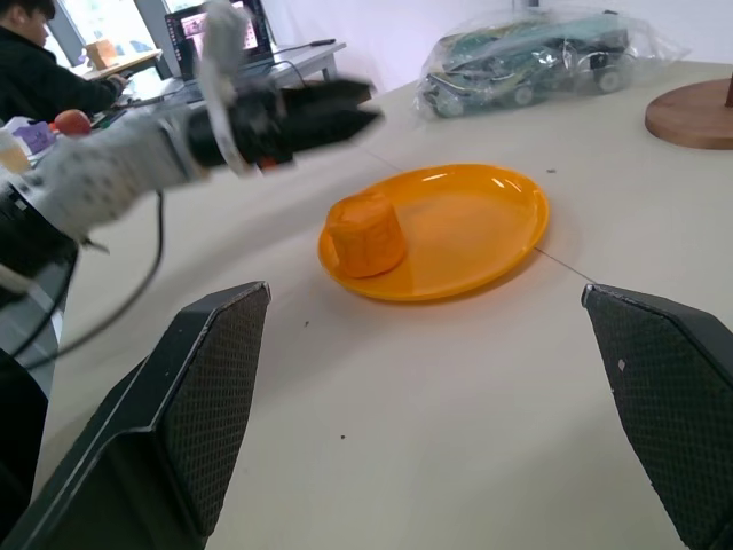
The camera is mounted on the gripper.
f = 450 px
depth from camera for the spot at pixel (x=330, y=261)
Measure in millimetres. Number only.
385
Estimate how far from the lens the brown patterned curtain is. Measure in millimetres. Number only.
no brown patterned curtain in this image
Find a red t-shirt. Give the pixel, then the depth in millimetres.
not in view
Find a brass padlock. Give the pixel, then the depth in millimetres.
no brass padlock in view
